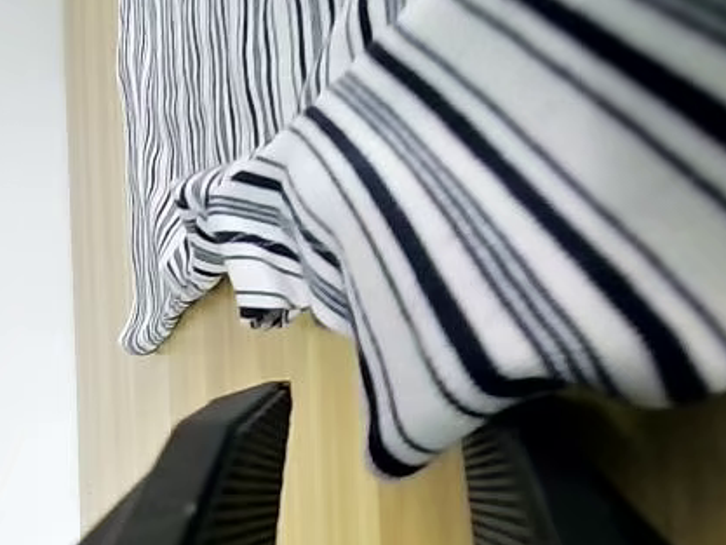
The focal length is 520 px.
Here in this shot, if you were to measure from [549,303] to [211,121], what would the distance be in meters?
0.18

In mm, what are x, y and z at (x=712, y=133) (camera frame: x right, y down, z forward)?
(40, -16, 63)

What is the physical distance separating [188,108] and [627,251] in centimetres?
21.7

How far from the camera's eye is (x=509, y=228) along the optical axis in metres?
0.07

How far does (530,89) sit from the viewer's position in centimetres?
7.4

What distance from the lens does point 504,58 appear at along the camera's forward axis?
3.01 inches

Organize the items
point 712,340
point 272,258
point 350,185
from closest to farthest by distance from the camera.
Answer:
point 712,340 → point 350,185 → point 272,258

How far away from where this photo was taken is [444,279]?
0.239 ft

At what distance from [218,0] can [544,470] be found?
20.9cm

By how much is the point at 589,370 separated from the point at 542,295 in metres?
0.01

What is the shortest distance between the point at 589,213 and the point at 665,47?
2.0 cm

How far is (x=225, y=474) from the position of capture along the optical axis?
0.06m

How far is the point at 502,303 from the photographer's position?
0.07m

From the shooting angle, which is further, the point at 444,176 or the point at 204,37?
the point at 204,37

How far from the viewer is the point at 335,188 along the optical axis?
0.09 m

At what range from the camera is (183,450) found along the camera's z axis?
0.07m

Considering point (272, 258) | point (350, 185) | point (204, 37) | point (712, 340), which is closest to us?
point (712, 340)

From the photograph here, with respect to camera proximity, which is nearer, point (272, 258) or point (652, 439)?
point (652, 439)

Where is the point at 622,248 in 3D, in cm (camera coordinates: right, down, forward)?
(3.2, -0.3, 6.6)

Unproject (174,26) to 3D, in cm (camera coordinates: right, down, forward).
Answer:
(-8.6, -11.1, 25.7)

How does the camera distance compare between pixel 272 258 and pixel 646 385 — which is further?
pixel 272 258

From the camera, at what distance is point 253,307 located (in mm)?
165

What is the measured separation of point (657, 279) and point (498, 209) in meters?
0.02
